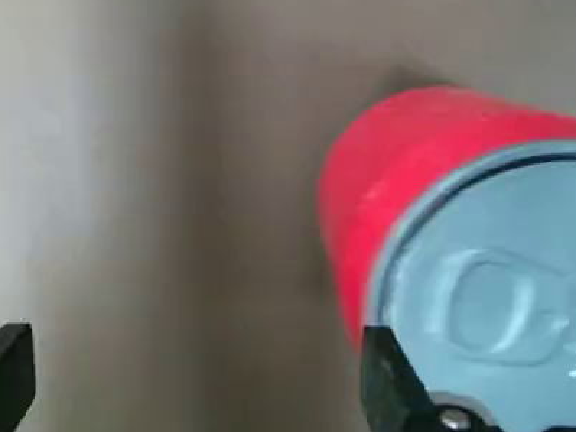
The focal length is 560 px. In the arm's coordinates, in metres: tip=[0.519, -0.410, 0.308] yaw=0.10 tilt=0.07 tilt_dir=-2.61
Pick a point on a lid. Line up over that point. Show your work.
Lid: pixel (531, 282)
Spot straight below the gripper: (250, 154)
Gap right in the image ≈ 0.143 m
Gap up in the image ≈ -0.028 m
Image right, in the arm's axes = (cos(yaw), sin(yaw)) = (cos(0.10), sin(0.10)) = (0.995, 0.100)
Image up, in the arm's axes = (-sin(yaw), cos(yaw)) = (-0.100, 0.995)
Move = gap right * image right + gap up * image up = 0.143 * (0.995, 0.100) + (-0.028) * (-0.100, 0.995) = (0.145, -0.014) m
Target = tip + move = (0.519, -0.410) + (0.145, -0.014) = (0.664, -0.424) m
Length of the move = sqrt(0.145^2 + (-0.014)^2) = 0.146 m
Lined up already (within 0.02 m)? 0.146 >= 0.02, so no
